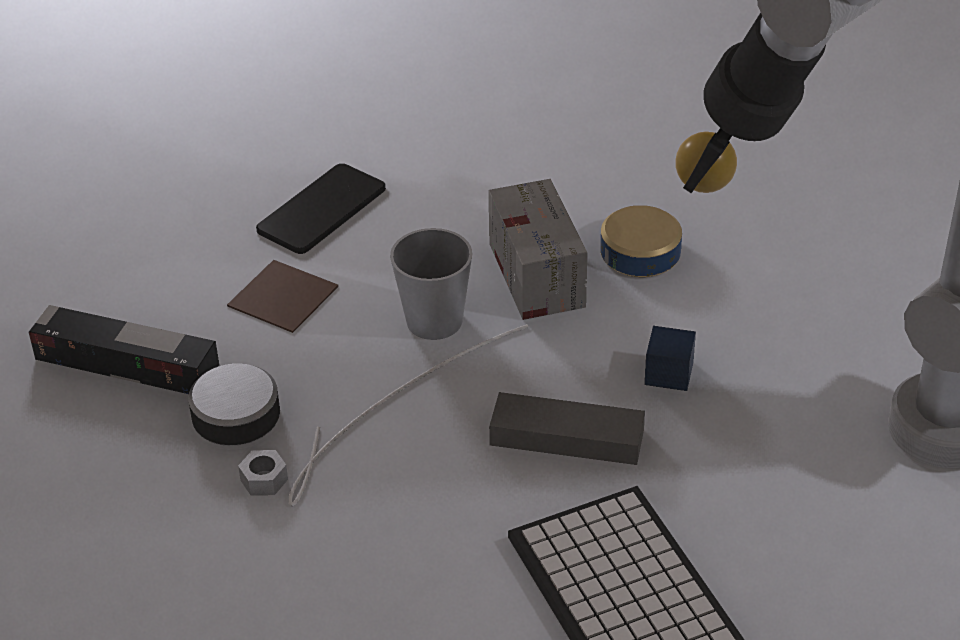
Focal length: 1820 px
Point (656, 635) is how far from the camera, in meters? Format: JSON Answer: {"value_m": 1.53}
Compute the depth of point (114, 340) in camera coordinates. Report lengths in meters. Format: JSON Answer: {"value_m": 1.79}
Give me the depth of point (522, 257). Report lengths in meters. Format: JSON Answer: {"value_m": 1.81}
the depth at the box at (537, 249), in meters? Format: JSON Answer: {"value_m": 1.82}
